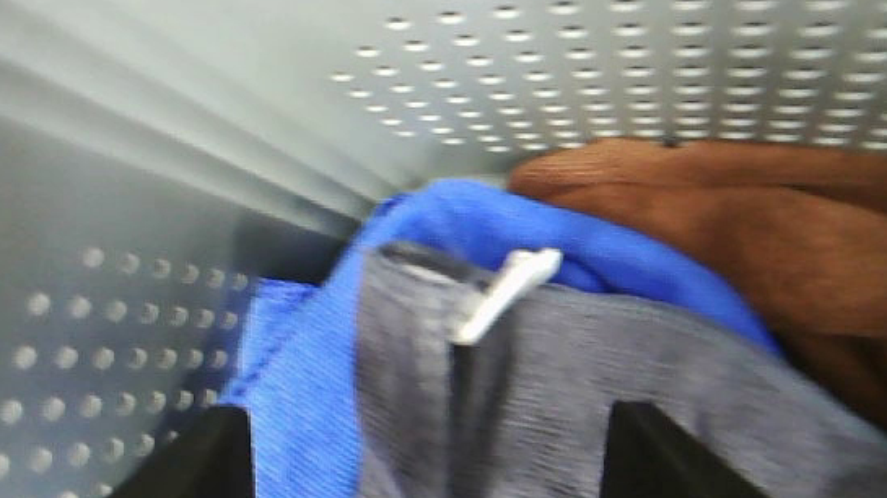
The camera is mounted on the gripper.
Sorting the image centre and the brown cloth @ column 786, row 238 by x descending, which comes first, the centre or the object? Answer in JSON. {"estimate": "the object"}
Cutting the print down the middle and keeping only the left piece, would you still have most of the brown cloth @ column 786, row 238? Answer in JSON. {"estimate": "no"}
